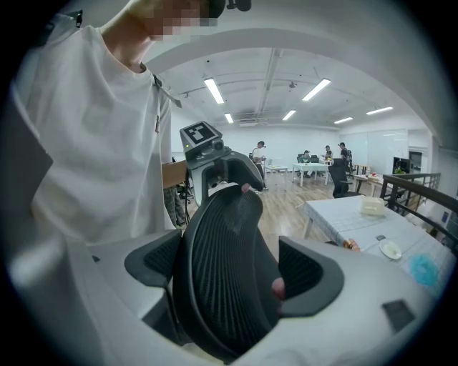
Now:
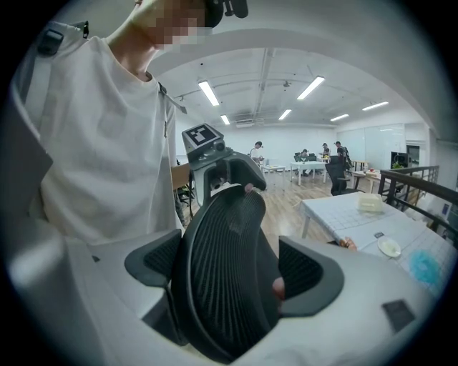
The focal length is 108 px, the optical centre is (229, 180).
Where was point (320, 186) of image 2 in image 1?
[321, 188]
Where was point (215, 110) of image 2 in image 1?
[220, 108]
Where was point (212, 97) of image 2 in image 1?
[217, 95]
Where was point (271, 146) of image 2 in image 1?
[274, 146]
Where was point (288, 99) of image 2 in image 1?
[292, 99]
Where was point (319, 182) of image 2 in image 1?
[321, 184]
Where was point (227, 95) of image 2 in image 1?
[232, 93]
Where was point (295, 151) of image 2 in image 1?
[298, 152]
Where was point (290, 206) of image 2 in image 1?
[292, 207]
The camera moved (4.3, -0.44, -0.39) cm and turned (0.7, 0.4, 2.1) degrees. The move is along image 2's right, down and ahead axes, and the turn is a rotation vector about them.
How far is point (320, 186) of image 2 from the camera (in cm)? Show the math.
Match in image 1: (321, 188)
Lens distortion: too large to triangulate
Depth ~ 301.2 cm
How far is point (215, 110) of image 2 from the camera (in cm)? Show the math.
Match in image 1: (220, 108)
Lens distortion: too large to triangulate
Depth ~ 428.8 cm
